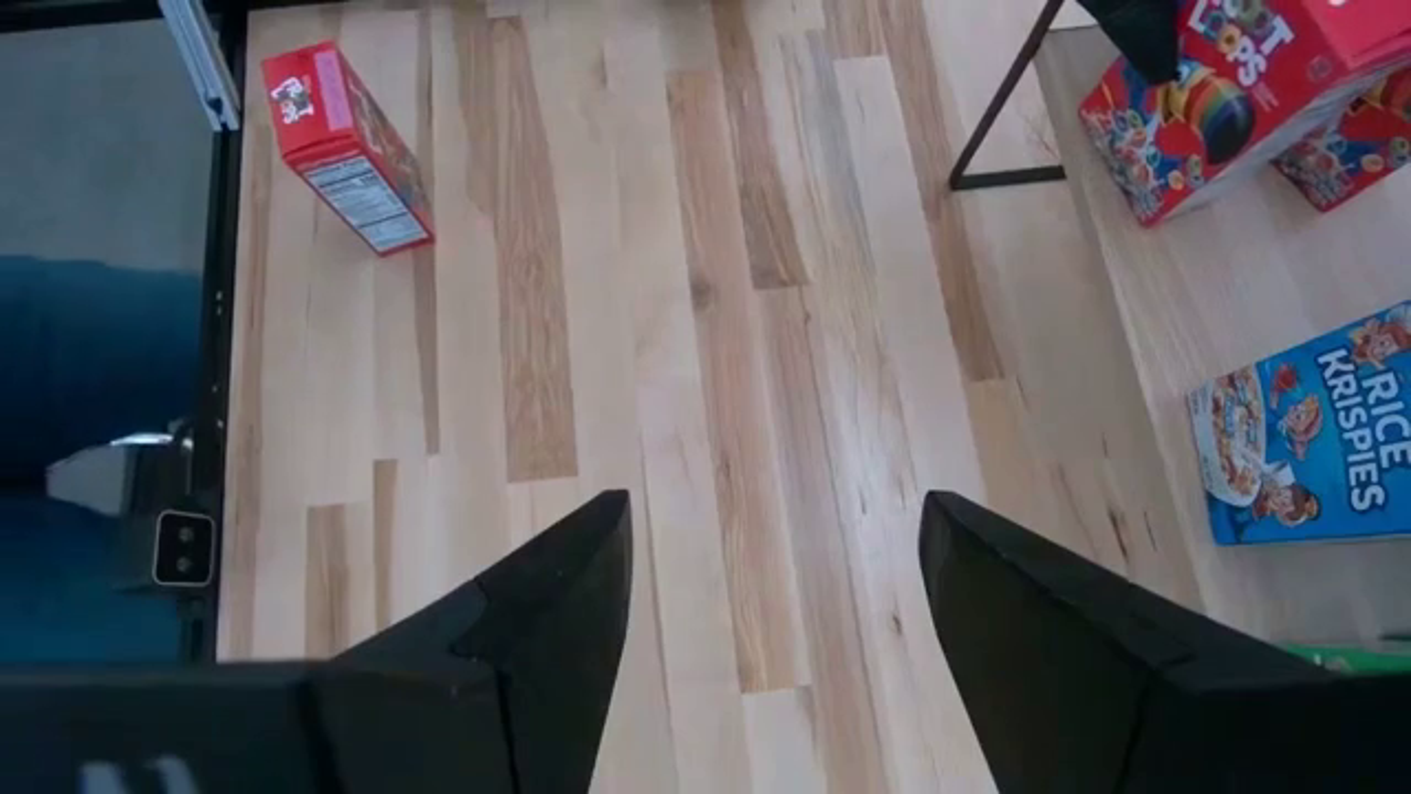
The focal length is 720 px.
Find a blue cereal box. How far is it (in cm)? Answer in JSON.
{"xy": [1301, 420], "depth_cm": 26.5}
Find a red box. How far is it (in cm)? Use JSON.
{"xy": [1345, 157], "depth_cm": 32.8}
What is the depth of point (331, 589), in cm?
44.9
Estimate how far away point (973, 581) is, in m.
0.088
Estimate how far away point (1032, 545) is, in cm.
8.4
